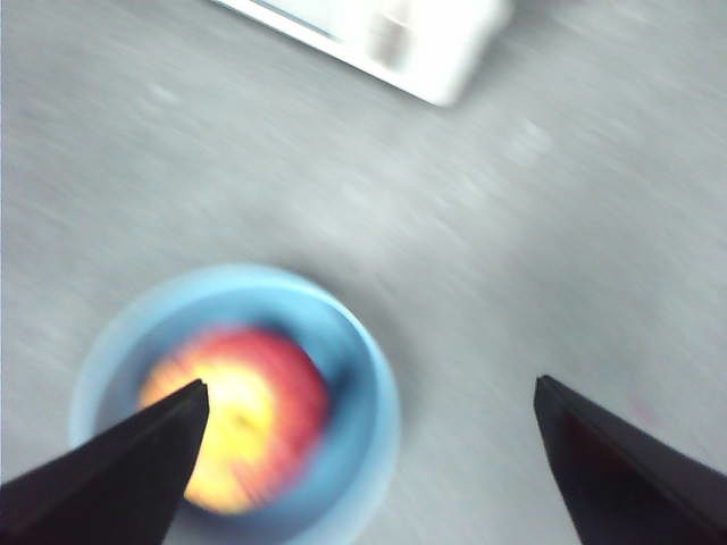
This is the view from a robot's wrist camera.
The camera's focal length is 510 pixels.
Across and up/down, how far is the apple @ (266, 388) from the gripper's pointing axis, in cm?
left: 4.1 cm; down: 4.1 cm
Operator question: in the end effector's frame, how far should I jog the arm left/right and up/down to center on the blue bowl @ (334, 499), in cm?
left: 1.6 cm; down: 9.0 cm
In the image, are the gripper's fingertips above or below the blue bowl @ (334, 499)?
above
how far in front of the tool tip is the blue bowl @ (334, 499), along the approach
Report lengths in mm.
57 mm
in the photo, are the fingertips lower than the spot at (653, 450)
no
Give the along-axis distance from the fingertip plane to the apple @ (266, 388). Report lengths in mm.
62 mm
